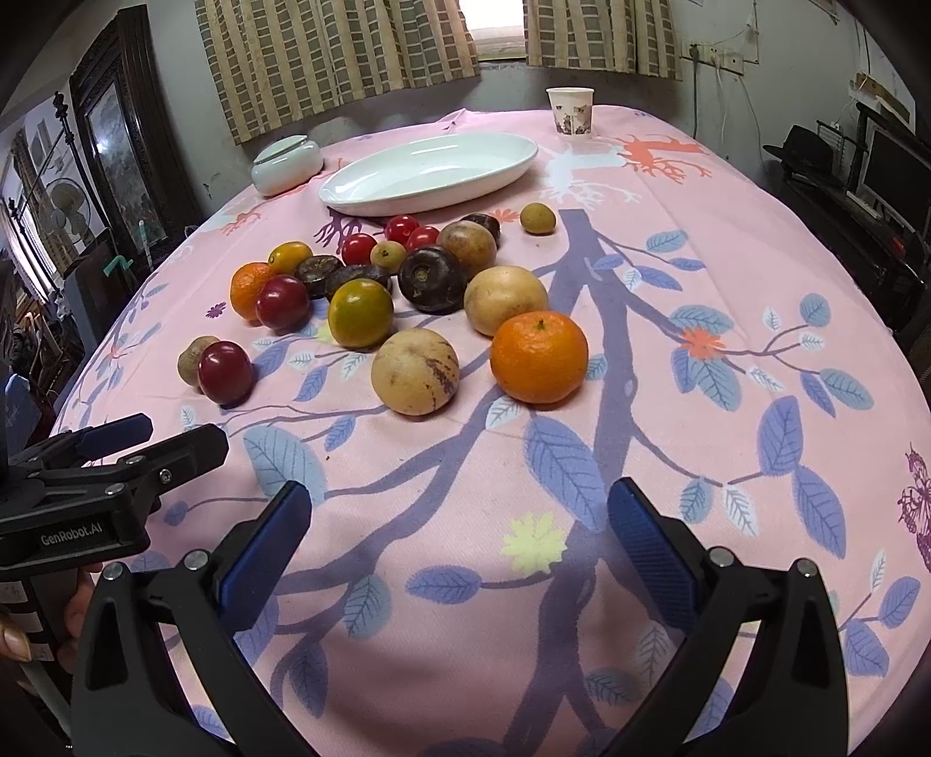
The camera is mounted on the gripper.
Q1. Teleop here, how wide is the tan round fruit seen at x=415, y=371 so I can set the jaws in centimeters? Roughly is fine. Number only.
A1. 4

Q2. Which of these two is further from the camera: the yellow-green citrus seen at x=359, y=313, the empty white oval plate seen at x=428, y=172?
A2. empty white oval plate

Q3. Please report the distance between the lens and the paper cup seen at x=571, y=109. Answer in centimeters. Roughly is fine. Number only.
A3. 39

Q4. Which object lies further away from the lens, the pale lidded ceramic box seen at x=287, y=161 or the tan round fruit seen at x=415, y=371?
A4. pale lidded ceramic box

